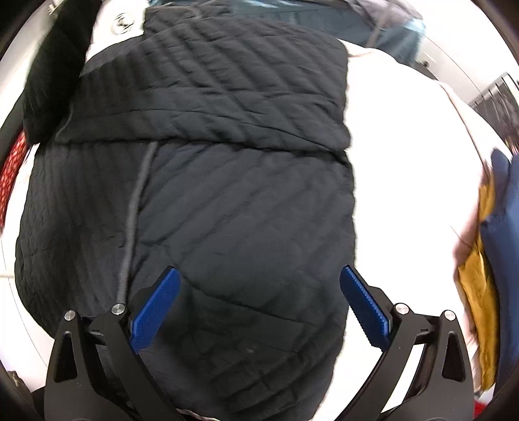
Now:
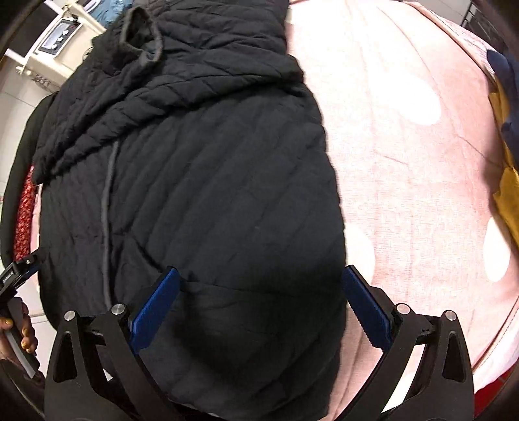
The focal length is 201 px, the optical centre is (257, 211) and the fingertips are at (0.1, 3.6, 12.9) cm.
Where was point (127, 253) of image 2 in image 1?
[154, 265]
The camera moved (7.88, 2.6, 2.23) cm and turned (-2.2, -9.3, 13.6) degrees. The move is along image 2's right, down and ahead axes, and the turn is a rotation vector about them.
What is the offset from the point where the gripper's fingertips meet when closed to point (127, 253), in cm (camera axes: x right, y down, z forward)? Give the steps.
Match in image 1: (154, 265)
Lens distortion: too large to triangulate
Estimated depth ≈ 17.3 cm
Right of the camera ≈ -13.6 cm
Down from the camera ≈ 4.4 cm
Offset = (right, down, depth) - fingertips = (-13.6, 4.4, 17.3) - (0.1, 3.6, 12.9) = (-13.7, 0.8, 4.4) cm
Is that point where the fingertips would close? no
